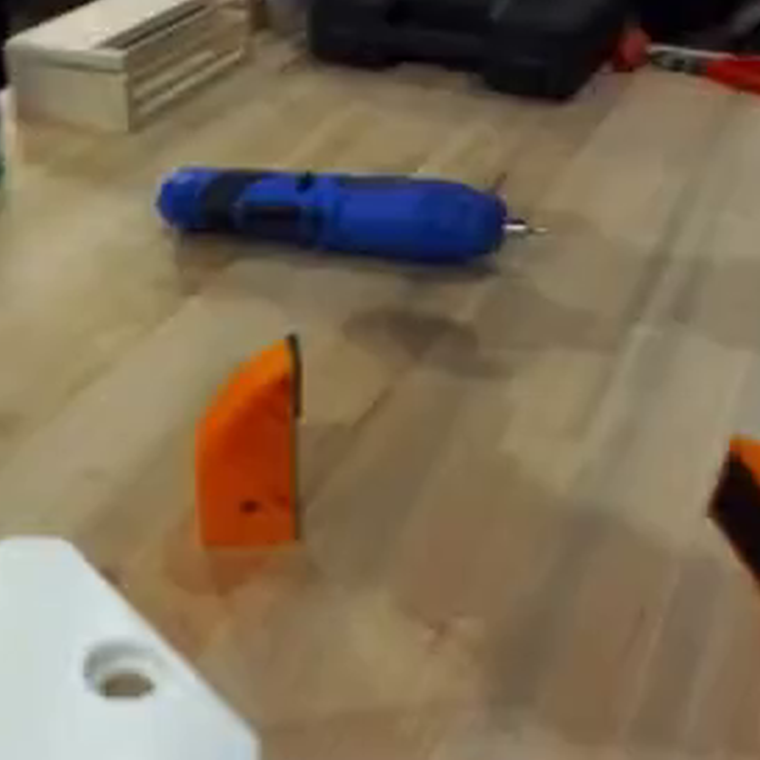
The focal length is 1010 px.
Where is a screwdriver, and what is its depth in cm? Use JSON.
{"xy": [424, 221], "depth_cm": 56.9}
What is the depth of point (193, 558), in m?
0.413
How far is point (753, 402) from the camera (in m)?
0.487
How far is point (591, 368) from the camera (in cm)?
51.2
